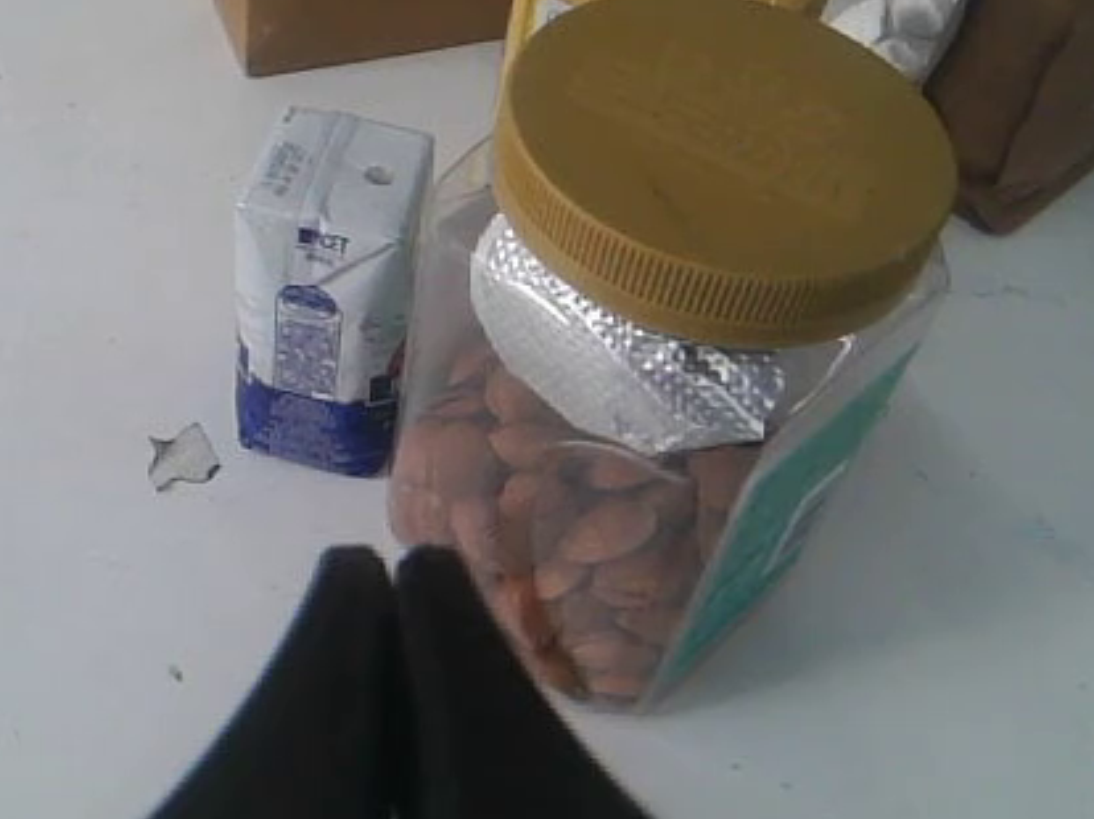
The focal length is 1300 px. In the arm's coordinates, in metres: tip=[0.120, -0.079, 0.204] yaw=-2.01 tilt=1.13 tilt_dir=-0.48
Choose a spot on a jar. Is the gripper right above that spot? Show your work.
Jar: at (693, 326)
Going straight down, the gripper lands: below the image
Offset right in the image ~ 0.065 m
Offset up in the image ~ 0.107 m
Image right, in the arm's axes = (cos(yaw), sin(yaw)) = (cos(-2.01), sin(-2.01)) = (-0.425, -0.905)
Image up, in the arm's axes = (-sin(yaw), cos(yaw)) = (0.905, -0.425)
Move = offset right * image right + offset up * image up = 0.065 * (-0.425, -0.905) + 0.107 * (0.905, -0.425) = (0.069, -0.104) m
Target = tip + move = (0.120, -0.079) + (0.069, -0.104) = (0.189, -0.183) m
Distance to move = sqrt(0.069**2 + (-0.104)**2) = 0.125 m
Lined up (within 0.02 m)? 0.125 >= 0.02, so no
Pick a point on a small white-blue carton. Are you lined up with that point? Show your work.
Small white-blue carton: at (328, 286)
Going straight down, the gripper lands: below the image
Offset right in the image ~ -0.002 m
Offset up in the image ~ 0.169 m
Image right, in the arm's axes = (cos(yaw), sin(yaw)) = (cos(-2.01), sin(-2.01)) = (-0.425, -0.905)
Image up, in the arm's axes = (-sin(yaw), cos(yaw)) = (0.905, -0.425)
Move = offset right * image right + offset up * image up = -0.002 * (-0.425, -0.905) + 0.169 * (0.905, -0.425) = (0.154, -0.070) m
Target = tip + move = (0.120, -0.079) + (0.154, -0.070) = (0.274, -0.149) m
Distance to move = sqrt(0.154**2 + (-0.070)**2) = 0.169 m
Lined up (within 0.02 m)? 0.169 >= 0.02, so no
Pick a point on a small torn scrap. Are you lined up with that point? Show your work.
Small torn scrap: at (178, 453)
Going straight down, the gripper lands: below the image
Offset right in the image ~ -0.041 m
Offset up in the image ~ 0.174 m
Image right, in the arm's axes = (cos(yaw), sin(yaw)) = (cos(-2.01), sin(-2.01)) = (-0.425, -0.905)
Image up, in the arm's axes = (-sin(yaw), cos(yaw)) = (0.905, -0.425)
Move = offset right * image right + offset up * image up = -0.041 * (-0.425, -0.905) + 0.174 * (0.905, -0.425) = (0.175, -0.037) m
Target = tip + move = (0.120, -0.079) + (0.175, -0.037) = (0.295, -0.116) m
Distance to move = sqrt(0.175**2 + (-0.037)**2) = 0.179 m
Lined up (within 0.02 m)? 0.179 >= 0.02, so no
